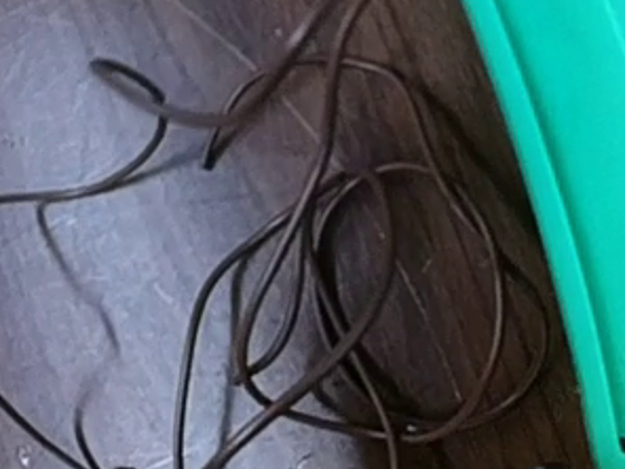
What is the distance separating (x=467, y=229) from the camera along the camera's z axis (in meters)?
0.131

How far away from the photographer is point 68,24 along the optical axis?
157 mm

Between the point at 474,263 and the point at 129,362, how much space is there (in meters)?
0.074

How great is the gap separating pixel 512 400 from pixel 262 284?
2.06 inches

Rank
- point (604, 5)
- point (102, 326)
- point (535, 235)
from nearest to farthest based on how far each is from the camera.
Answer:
point (604, 5) → point (535, 235) → point (102, 326)

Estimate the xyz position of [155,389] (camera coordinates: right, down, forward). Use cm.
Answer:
(-3.3, 3.3, 14.6)

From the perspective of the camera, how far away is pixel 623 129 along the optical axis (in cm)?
8.3

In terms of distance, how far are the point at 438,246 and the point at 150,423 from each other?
2.75 inches

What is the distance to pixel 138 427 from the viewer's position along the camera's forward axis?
0.482 feet

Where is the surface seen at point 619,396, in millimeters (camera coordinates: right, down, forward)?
(41, 23, 90)

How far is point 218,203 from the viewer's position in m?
0.144

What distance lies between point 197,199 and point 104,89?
3.4 cm

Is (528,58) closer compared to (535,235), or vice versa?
(528,58)

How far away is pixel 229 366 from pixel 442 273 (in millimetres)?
46

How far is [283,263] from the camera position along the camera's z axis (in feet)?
0.458

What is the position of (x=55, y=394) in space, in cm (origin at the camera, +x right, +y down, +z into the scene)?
(-5.7, 3.7, 15.3)

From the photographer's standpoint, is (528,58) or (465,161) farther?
(465,161)

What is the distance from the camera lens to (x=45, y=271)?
155mm

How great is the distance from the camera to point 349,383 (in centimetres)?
13.4

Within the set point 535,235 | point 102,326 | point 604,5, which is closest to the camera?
point 604,5

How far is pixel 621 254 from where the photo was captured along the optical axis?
3.41 inches

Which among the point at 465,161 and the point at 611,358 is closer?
the point at 611,358
